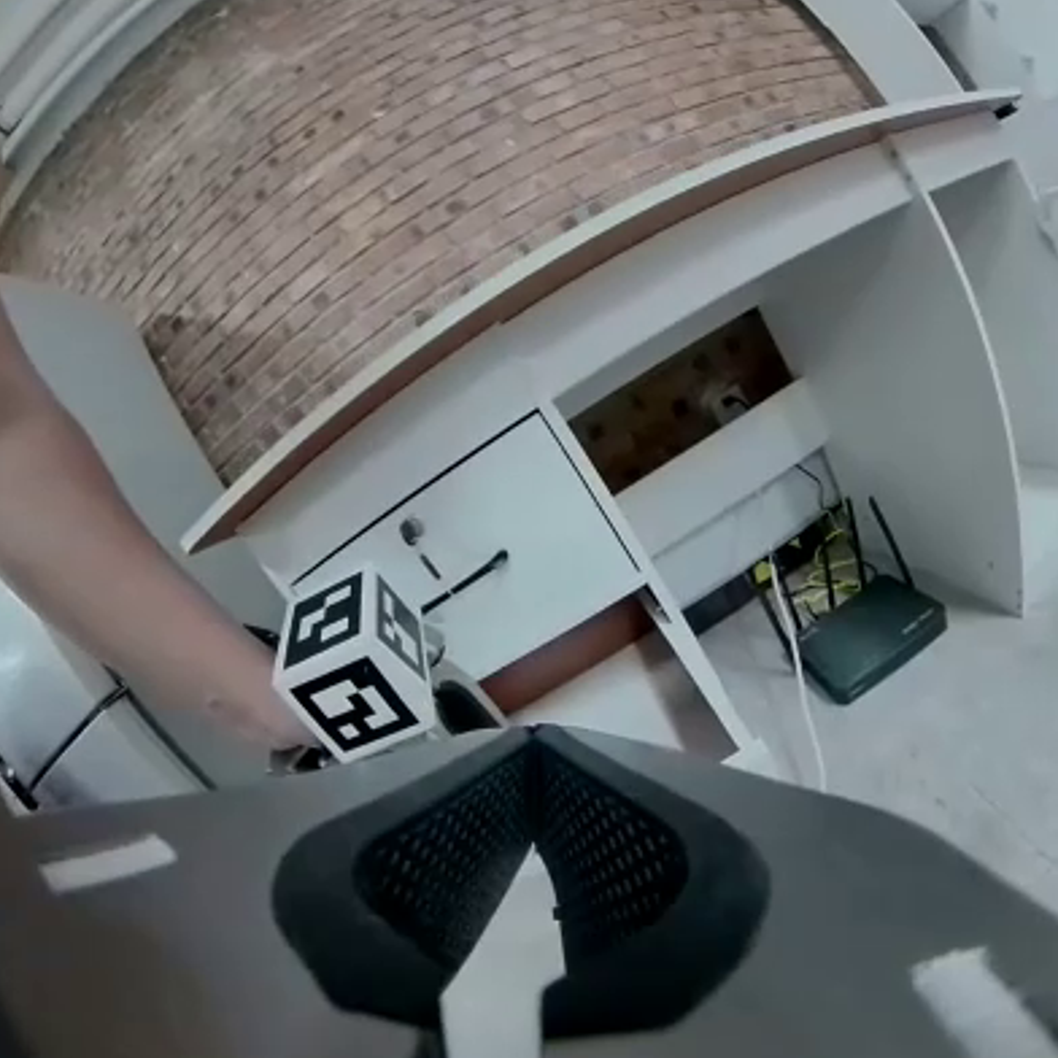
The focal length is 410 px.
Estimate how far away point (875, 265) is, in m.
0.39
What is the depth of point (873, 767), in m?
0.45
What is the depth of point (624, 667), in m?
0.51
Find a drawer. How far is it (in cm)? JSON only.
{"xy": [519, 495], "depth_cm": 35.3}
